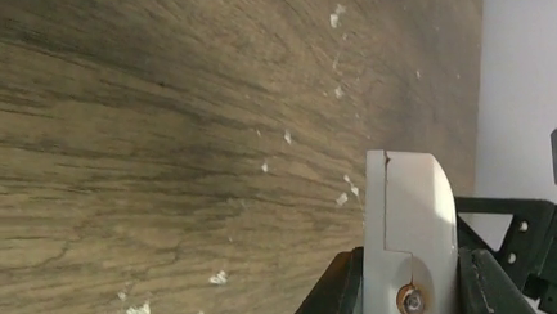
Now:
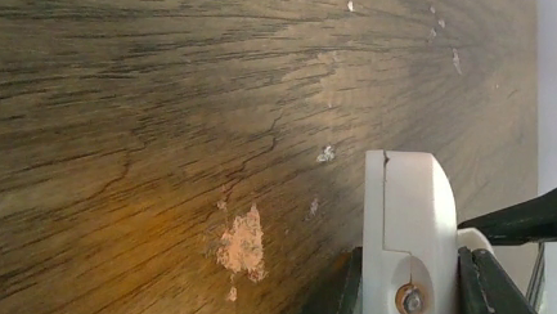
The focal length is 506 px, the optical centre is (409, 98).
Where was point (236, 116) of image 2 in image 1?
[150, 232]
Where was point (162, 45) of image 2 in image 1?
[111, 176]
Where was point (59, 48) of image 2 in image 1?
[48, 170]
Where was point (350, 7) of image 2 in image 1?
[264, 168]
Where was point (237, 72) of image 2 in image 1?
[159, 202]
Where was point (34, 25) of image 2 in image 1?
[39, 155]
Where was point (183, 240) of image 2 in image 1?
[86, 313]
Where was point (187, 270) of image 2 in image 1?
out of view
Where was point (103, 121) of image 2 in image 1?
[59, 218]
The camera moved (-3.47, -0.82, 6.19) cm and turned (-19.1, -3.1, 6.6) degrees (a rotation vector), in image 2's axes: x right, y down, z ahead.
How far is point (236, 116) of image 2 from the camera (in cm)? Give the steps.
Same point in image 1: (150, 232)
Lens distortion: small
With the camera's turn undone = (150, 232) rotated by (19.1, 3.1, -6.6) degrees = (199, 85)
Disparity in x = 199 - 236 = -37 px
Pixels from centre = 199 - 409 = -210 px
Depth = (focal length × move right - pixels from centre × move ahead) / disparity = (506 × (-3.47) - (-210) × 6.19) / (-37) = (-1755.82 - (-1299.9)) / (-37) = -455.92 / (-37) = 12.3 cm
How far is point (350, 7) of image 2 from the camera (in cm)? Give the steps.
Same point in image 1: (264, 168)
Lens distortion: small
With the camera's turn undone = (264, 168) rotated by (19.1, 3.1, -6.6) degrees = (292, 13)
Disparity in x = 292 - 350 = -58 px
Pixels from centre = 292 - 409 = -117 px
Depth = (focal length × move right - pixels from centre × move ahead) / disparity = (506 × (-3.47) - (-117) × 6.19) / (-58) = (-1755.82 - (-724.23)) / (-58) = -1031.59 / (-58) = 17.8 cm
